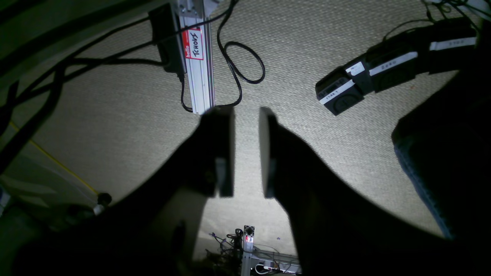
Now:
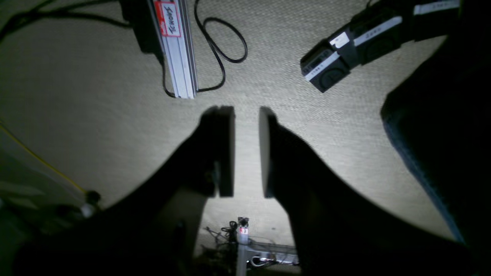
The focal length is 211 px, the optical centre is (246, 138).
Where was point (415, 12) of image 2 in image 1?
[431, 48]
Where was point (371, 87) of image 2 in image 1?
[384, 113]
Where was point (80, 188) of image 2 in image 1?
[93, 190]
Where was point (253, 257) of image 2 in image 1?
[257, 265]
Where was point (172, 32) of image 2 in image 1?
[195, 55]
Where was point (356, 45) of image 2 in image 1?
[372, 75]
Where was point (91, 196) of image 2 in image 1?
[101, 197]
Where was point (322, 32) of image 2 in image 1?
[338, 60]
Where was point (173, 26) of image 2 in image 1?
[197, 50]
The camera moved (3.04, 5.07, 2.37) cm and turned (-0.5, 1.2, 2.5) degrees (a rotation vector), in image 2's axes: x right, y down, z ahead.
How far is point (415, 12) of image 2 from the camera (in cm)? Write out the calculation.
In image 1: (431, 48)
Lens distortion: small
Without the rotation = (431, 48) rotated by (0.5, -1.2, -2.5) degrees = (420, 40)
Parallax in y = 40 − 12 = 28 px
Pixels from centre = 40 − 138 = -98 px
Depth = (focal length × move down − pixels from centre × move ahead) / parallax = (211 × 5.07 − (-98) × 2.37) / 28 = (1069.77 − (-232.26)) / 28 = 1302.03 / 28 = 46.5 cm
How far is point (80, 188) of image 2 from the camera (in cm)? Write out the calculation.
In image 1: (93, 190)
Lens distortion: small
Without the rotation = (93, 190) rotated by (0.5, -1.2, -2.5) degrees = (89, 196)
Parallax in x = 89 − 80 = 9 px, too small to triangulate
Depth by eye ≈ 125.5 cm
